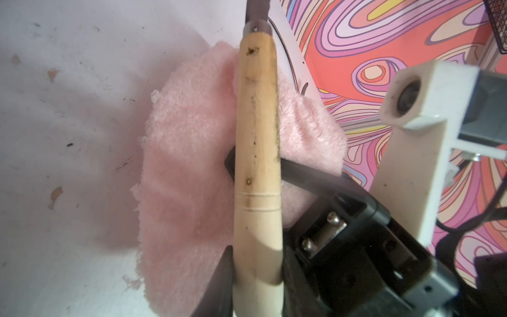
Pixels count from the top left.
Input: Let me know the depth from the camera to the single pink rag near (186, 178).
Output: From where the picture was taken, the single pink rag near (186, 178) is about 10.4 centimeters away.
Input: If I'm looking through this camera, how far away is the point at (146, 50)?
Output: The point at (146, 50) lies at roughly 14.3 centimeters from the camera.
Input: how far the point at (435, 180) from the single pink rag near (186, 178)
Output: The point at (435, 180) and the single pink rag near (186, 178) are 13.1 centimeters apart.
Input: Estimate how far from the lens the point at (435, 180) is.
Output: From the look of it, the point at (435, 180) is 8.8 centimeters from the camera.
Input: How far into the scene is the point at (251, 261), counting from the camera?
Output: The point at (251, 261) sits 7.2 centimeters from the camera.
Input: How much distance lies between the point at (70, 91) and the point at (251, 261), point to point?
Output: distance from the point at (70, 91) to the point at (251, 261) is roughly 13.5 centimeters
